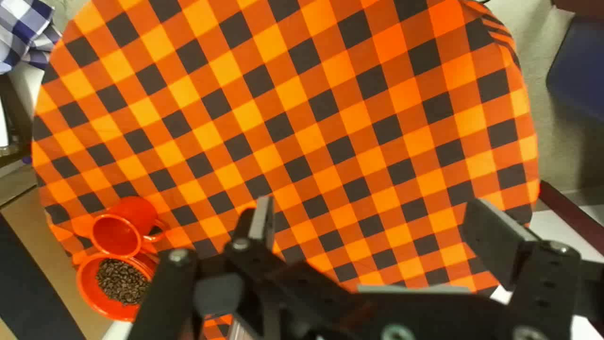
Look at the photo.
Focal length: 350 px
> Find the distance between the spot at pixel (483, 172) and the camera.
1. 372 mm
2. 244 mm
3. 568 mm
3
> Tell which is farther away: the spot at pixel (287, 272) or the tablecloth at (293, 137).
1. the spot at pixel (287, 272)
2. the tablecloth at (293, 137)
2
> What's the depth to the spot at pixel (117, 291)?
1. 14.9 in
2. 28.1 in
2
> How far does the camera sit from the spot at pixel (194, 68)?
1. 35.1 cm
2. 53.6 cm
2
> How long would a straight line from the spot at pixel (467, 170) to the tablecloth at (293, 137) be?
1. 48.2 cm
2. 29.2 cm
2
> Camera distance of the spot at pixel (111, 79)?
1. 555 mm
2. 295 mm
1
